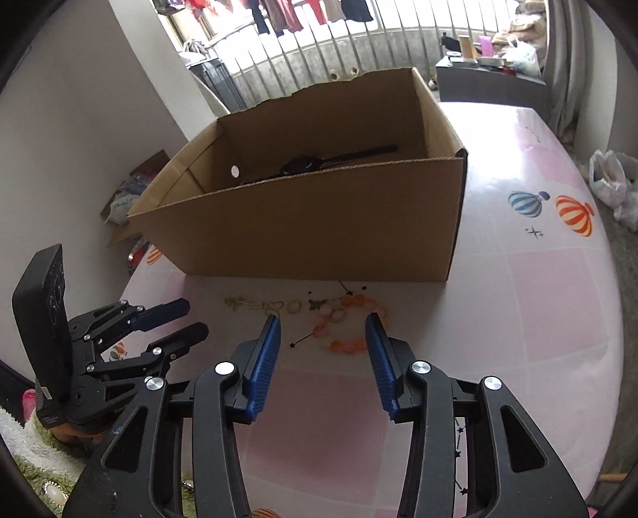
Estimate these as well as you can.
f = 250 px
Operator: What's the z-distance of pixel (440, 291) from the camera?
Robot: 16.8 centimeters.
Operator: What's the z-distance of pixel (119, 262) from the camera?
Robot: 92.9 centimeters.
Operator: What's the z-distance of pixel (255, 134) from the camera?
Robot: 31.0 centimeters.
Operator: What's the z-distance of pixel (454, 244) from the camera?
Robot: 13.4 centimeters.
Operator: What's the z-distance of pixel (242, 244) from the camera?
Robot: 17.8 centimeters.
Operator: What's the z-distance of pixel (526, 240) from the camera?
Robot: 16.3 centimeters.
